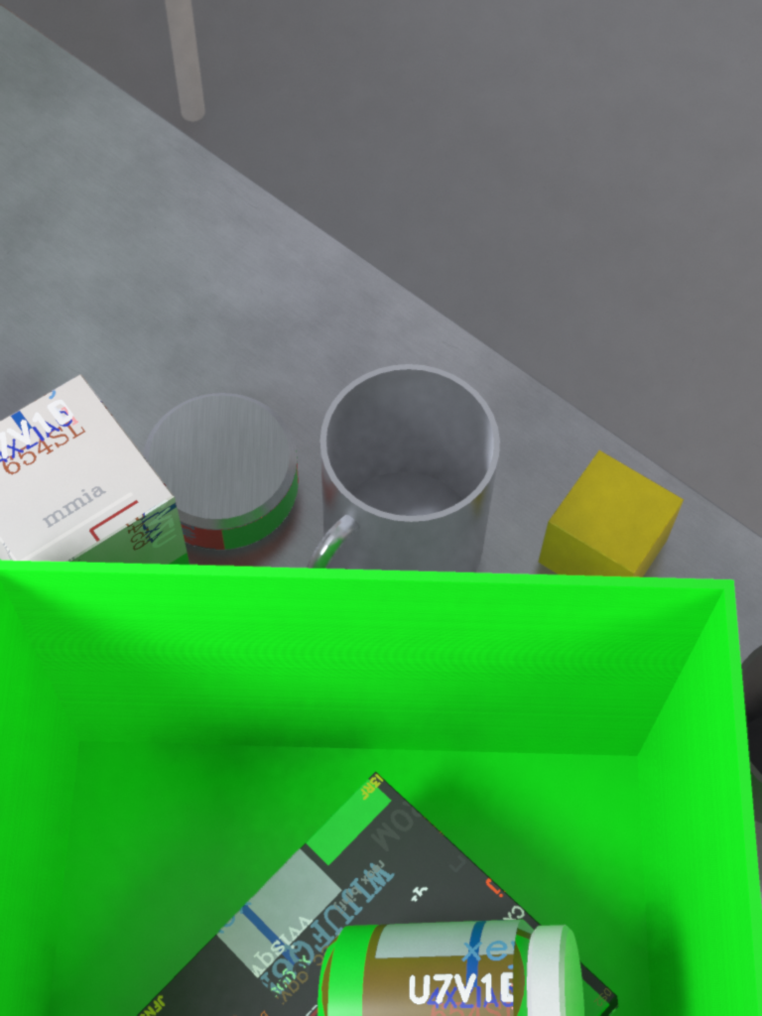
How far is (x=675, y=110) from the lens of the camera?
1.882 m

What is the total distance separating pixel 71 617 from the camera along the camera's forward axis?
676mm

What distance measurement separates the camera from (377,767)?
0.823m

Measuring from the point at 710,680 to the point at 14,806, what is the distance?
0.984 feet

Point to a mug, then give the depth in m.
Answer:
(406, 469), 0.897 m

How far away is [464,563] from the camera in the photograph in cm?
83.6

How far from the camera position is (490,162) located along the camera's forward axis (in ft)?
6.049

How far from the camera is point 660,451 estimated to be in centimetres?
167.5

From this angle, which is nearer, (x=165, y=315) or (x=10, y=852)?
(x=10, y=852)

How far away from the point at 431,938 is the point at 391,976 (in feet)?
0.079

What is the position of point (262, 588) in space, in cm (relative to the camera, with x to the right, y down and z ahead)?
(-4.8, 3.3, 64.4)

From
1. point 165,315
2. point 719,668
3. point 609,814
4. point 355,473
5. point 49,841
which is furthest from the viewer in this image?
point 165,315

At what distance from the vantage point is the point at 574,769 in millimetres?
824

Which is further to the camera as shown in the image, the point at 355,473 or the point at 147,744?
the point at 355,473

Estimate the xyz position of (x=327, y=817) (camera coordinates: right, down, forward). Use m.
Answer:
(-0.027, 0.158, 0.811)

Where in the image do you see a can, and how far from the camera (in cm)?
(225, 468), 86.4 cm

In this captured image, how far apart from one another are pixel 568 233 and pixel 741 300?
0.208m

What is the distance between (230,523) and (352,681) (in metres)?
0.151

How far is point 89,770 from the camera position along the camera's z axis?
0.820 m
